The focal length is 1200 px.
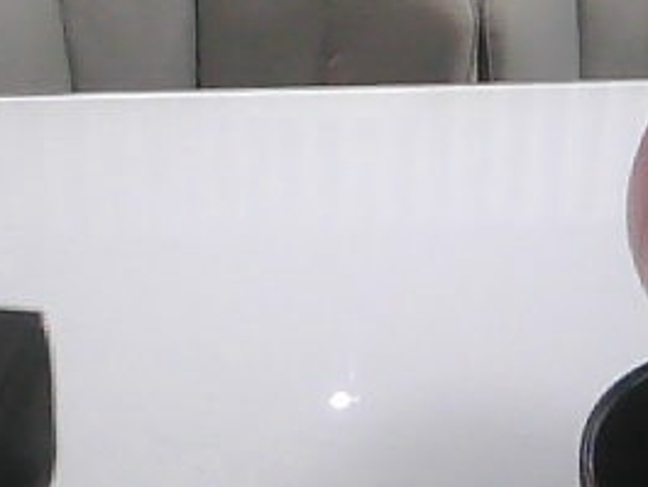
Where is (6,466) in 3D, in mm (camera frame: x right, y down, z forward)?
(-21, 15, 86)

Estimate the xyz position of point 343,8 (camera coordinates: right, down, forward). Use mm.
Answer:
(18, -221, 1120)

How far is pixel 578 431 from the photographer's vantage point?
537 millimetres

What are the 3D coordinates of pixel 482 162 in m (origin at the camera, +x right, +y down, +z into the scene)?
(0.105, -0.053, 0.789)

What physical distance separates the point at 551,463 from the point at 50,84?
2.320 ft

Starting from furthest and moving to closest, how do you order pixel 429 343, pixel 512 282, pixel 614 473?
pixel 512 282
pixel 429 343
pixel 614 473

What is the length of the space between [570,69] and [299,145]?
18.15 inches

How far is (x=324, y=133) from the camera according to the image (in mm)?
825

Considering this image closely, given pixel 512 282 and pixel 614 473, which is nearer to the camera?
pixel 614 473

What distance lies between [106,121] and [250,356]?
30.6 cm

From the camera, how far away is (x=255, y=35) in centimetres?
114.8

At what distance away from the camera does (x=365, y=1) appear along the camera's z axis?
110.6cm

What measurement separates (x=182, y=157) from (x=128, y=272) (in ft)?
0.49

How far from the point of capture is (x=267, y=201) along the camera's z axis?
0.73m

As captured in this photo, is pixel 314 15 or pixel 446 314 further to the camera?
pixel 314 15

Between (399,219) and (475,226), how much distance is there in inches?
1.78

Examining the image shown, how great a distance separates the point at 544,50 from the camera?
44.46 inches

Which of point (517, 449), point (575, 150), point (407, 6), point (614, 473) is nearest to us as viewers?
point (614, 473)

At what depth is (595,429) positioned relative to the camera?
39.5cm

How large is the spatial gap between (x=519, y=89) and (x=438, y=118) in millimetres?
88

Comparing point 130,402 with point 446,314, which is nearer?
point 130,402

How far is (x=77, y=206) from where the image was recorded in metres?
0.72

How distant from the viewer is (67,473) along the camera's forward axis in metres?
0.52
